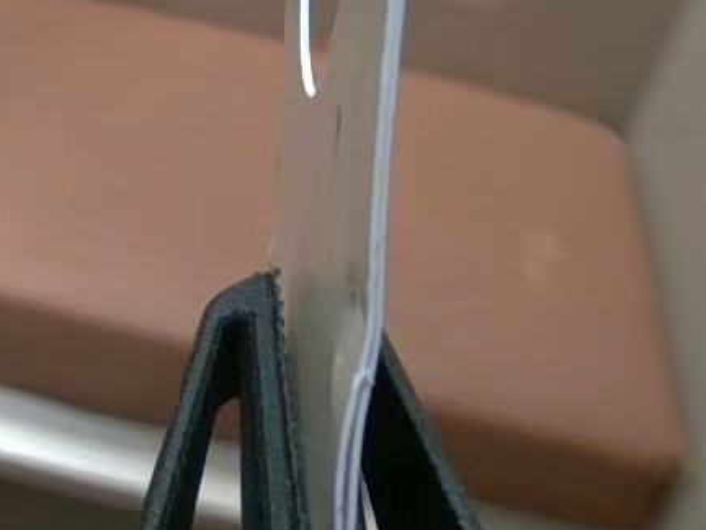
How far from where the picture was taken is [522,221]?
33.43 inches

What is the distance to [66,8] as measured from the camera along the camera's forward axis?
0.937 meters

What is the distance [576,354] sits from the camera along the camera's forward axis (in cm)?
73.8

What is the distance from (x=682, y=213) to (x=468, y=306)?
197mm

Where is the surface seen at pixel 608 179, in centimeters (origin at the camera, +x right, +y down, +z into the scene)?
(20.7, -6.8, 93.1)

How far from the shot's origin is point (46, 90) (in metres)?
0.828

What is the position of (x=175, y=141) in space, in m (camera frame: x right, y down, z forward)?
(-0.139, -0.094, 0.817)

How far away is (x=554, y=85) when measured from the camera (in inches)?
39.74

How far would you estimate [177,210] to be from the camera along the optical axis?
75.1cm

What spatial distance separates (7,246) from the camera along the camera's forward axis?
678mm

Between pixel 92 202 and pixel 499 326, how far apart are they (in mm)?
295

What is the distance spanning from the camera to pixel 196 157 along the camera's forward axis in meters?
0.808

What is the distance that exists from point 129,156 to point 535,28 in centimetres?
39.3

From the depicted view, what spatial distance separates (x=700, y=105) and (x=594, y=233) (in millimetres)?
120
